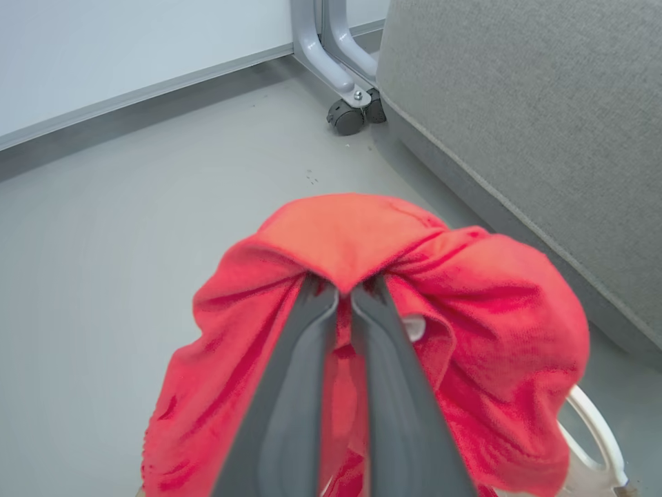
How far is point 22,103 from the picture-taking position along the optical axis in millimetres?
489

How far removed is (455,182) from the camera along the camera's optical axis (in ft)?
1.543

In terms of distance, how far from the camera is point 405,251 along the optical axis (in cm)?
10.4

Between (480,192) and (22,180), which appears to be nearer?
(480,192)

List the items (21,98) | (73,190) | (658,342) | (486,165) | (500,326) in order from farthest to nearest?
(73,190)
(21,98)
(486,165)
(658,342)
(500,326)

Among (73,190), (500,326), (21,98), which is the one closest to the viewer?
(500,326)

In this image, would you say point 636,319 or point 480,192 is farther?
point 480,192

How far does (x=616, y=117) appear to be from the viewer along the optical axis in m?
0.268

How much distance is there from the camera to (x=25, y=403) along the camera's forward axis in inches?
15.29

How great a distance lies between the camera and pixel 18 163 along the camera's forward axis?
593 mm

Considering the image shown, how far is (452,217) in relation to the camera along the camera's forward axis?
0.548 meters

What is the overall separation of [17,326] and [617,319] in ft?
2.405

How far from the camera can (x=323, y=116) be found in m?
0.681

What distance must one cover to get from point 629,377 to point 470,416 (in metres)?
0.477

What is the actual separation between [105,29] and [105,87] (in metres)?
0.087

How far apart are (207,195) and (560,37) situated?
50.0 cm

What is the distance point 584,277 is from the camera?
34.6 centimetres

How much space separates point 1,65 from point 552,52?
66.7cm

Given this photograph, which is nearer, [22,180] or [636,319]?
[636,319]

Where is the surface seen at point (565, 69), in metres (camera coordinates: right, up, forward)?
(0.203, 0.156, 0.288)

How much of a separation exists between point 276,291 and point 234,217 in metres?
0.459

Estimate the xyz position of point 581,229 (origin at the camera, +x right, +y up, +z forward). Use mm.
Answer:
(251, 19, 330)

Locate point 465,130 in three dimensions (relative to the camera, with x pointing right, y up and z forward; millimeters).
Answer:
(161, 141, 405)
